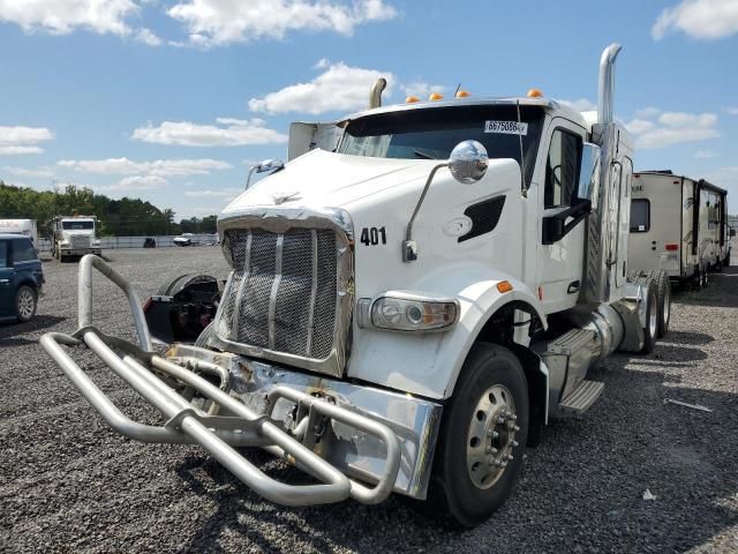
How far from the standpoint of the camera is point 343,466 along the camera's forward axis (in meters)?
3.12

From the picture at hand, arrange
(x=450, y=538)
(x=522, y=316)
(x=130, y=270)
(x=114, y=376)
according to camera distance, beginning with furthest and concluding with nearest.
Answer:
(x=130, y=270)
(x=114, y=376)
(x=522, y=316)
(x=450, y=538)

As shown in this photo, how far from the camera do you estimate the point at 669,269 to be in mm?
13883

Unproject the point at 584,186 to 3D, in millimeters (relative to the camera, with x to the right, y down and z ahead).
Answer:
(1906, -802, 5281)

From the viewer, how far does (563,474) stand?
4.22 m

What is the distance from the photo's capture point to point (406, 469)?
9.55 feet

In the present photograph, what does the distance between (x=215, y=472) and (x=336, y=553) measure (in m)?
1.38

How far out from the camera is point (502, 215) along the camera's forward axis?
4137mm

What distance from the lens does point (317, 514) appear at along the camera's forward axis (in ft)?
11.8

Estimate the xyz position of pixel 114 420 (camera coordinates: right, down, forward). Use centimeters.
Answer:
(-114, 64, 267)

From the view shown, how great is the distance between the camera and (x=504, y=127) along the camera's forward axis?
451 centimetres

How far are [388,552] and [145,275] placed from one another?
21411mm

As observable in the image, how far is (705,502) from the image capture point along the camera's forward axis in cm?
381

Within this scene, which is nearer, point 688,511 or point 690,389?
point 688,511

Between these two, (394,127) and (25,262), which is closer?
(394,127)

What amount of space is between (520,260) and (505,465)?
1551 millimetres

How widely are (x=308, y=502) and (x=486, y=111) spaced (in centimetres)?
326

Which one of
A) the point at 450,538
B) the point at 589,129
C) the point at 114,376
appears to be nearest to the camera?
the point at 450,538

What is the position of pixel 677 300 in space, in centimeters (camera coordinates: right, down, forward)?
(761, 58, 1470)

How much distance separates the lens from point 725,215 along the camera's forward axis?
21766mm

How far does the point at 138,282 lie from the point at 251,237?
17484 mm

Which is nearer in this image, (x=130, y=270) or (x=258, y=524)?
(x=258, y=524)

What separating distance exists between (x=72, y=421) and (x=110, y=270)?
211 centimetres
